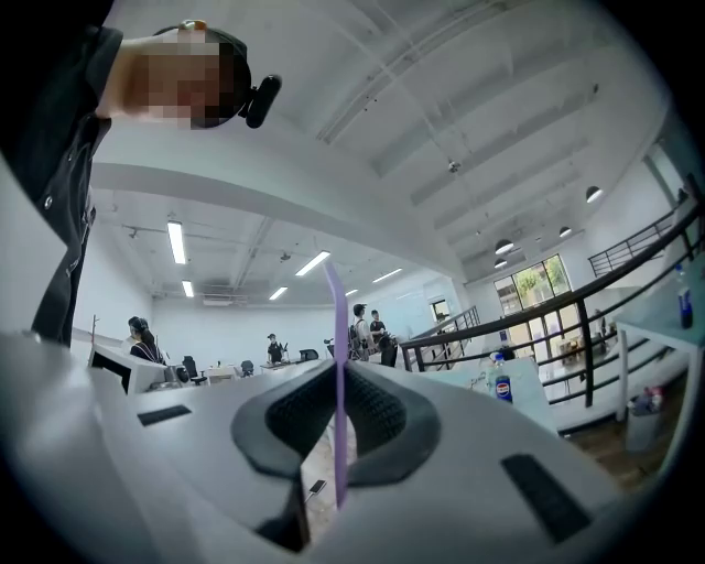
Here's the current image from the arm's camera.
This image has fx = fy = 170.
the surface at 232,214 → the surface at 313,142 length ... 6.7 feet.
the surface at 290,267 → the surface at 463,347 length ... 18.3 feet.
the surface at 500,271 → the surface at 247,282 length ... 34.2 feet.
